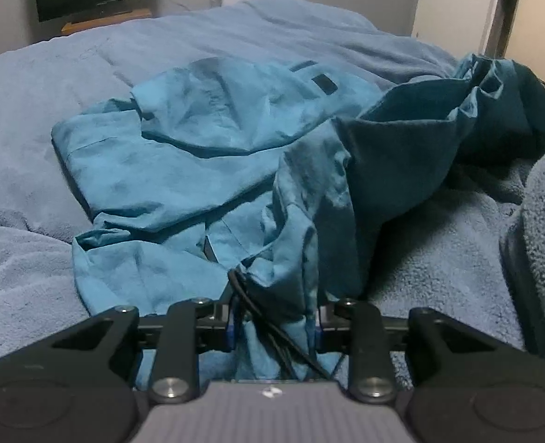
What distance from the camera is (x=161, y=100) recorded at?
50.8cm

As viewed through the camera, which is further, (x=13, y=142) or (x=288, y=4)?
(x=288, y=4)

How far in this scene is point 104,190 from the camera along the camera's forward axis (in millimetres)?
384

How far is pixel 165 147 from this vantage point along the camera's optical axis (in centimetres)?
46.0

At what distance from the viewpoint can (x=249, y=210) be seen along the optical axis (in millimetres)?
404

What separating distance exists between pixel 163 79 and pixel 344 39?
625 mm

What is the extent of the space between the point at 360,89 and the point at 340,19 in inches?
21.91

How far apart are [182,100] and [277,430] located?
52.6cm

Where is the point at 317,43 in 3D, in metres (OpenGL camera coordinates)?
(0.132, 0.512, -0.905)

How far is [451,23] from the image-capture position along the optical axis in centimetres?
245.4

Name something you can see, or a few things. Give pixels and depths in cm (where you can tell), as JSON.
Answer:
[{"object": "large teal garment", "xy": [217, 135], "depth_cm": 49.2}, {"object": "blue blanket", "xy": [8, 116], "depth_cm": 54.3}, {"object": "dark cord", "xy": [259, 312]}]

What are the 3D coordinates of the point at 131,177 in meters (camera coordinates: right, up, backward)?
(-0.174, 0.053, -0.403)

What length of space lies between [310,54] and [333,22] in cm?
27.9

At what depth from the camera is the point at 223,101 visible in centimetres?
52.8

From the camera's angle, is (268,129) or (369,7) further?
(369,7)

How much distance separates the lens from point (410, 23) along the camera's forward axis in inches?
112.40

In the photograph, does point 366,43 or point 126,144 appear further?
point 366,43

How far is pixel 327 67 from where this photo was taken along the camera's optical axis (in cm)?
70.6
